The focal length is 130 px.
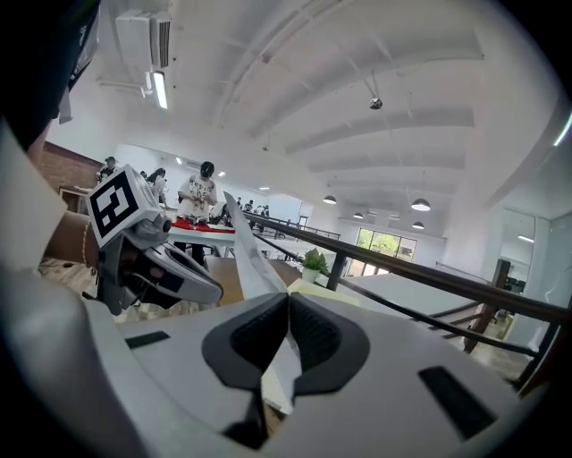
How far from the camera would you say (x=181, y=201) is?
1535 millimetres

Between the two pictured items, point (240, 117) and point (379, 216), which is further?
point (379, 216)

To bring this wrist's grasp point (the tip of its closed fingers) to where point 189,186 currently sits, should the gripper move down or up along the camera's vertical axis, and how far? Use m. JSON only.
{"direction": "up", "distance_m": 0.611}

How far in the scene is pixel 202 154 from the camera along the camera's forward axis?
3482 mm

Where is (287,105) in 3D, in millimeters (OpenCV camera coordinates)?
(-20, -2750, 2412)

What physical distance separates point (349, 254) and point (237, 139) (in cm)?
475.9

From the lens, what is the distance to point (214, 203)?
1.753 metres

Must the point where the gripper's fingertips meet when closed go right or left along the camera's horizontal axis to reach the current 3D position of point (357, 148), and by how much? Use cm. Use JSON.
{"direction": "right", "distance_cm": 192.1}

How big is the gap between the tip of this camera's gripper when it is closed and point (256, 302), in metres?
0.025

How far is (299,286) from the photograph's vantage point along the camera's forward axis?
58.1 cm

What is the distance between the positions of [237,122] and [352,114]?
3062 mm

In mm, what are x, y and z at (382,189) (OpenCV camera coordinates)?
(3498, -1443, 4351)

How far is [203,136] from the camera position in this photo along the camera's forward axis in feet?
10.816

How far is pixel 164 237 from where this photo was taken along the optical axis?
14.7 centimetres

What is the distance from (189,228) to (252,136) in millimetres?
3923

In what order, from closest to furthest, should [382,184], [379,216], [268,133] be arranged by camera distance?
[268,133]
[382,184]
[379,216]

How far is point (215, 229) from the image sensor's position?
1.477 metres

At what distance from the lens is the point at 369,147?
2946 mm

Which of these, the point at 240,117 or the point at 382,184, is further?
the point at 382,184

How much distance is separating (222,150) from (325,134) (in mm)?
3184

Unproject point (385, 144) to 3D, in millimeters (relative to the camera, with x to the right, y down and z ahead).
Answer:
(2420, -2074, 2611)

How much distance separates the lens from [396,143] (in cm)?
240.9

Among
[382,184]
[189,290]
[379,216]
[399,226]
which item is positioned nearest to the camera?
[189,290]

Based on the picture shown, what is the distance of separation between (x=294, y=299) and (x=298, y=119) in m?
3.867

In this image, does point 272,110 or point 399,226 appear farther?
point 399,226

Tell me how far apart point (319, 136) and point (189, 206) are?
140.06 inches

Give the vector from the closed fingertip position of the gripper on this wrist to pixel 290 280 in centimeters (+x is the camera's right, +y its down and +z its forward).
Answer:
(2.3, 25.2, 64.7)
